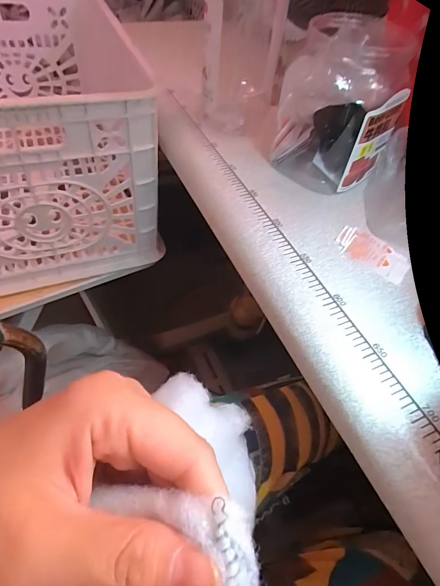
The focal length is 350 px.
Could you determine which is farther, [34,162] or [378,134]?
[34,162]

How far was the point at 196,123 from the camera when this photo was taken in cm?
45.4

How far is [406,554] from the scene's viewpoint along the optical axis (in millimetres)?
330

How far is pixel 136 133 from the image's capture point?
1.390ft

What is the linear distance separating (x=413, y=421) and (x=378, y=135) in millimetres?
261

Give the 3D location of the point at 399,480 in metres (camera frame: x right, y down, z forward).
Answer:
(0.111, 0.116, 0.219)

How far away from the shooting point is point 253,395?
41.2 centimetres

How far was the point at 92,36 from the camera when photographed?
674mm

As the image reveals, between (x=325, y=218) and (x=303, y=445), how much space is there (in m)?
0.24

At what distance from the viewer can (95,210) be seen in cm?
48.6

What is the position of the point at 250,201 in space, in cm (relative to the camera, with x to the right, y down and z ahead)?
(3.2, -9.4, 36.2)

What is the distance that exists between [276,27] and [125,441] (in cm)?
44.8

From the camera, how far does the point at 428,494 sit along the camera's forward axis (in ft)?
0.69

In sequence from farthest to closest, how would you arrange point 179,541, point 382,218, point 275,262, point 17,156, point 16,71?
point 16,71
point 17,156
point 382,218
point 275,262
point 179,541

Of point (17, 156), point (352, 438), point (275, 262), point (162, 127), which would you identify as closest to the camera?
point (352, 438)

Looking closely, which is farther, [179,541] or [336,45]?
[336,45]

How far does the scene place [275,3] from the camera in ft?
1.18

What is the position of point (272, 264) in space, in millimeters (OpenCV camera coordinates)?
(47, -25, 315)

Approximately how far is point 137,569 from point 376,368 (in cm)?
20.5

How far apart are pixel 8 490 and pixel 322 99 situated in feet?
1.27

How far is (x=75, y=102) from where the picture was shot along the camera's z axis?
370 mm

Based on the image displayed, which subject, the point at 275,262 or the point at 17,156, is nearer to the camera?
the point at 275,262

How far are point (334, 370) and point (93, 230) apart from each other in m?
0.40
